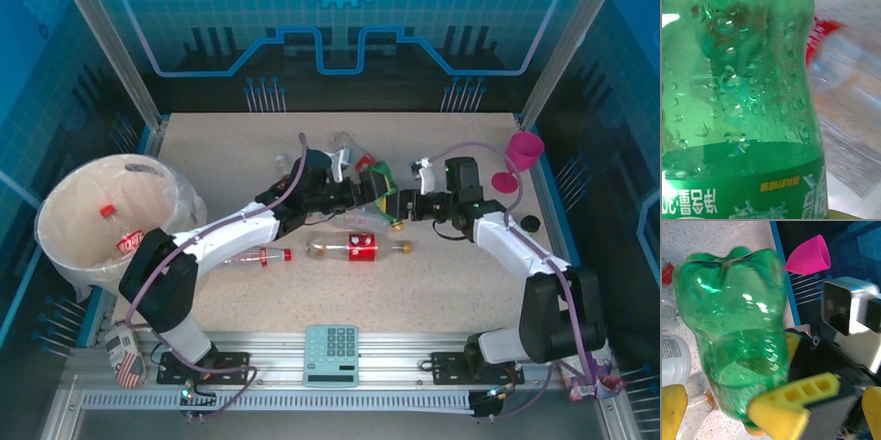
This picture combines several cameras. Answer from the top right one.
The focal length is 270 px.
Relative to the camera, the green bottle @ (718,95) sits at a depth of 5.9 cm.
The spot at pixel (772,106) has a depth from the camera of 6.3 cm.
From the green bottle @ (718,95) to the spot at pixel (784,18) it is 2.6 cm.
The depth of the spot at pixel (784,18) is 6.9 cm.
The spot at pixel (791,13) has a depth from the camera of 7.0 cm.
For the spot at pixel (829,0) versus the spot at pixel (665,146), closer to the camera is the spot at pixel (665,146).
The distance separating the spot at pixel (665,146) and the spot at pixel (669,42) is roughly 2.3 cm.
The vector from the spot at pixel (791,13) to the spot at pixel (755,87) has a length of 2.3 cm.
